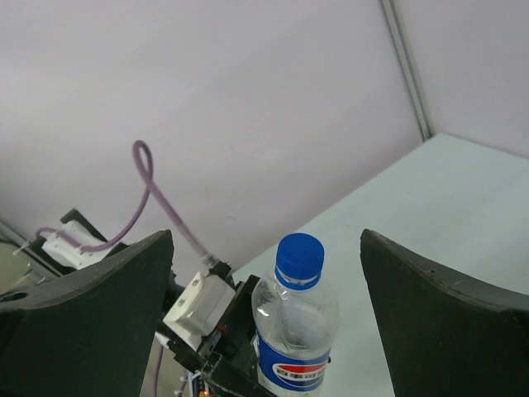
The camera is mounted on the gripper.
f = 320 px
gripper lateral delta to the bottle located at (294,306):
right 20 mm
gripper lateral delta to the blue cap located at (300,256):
right 21 mm
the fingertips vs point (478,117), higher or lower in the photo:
lower
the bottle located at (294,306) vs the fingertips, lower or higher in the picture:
lower
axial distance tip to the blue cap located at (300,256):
19 mm
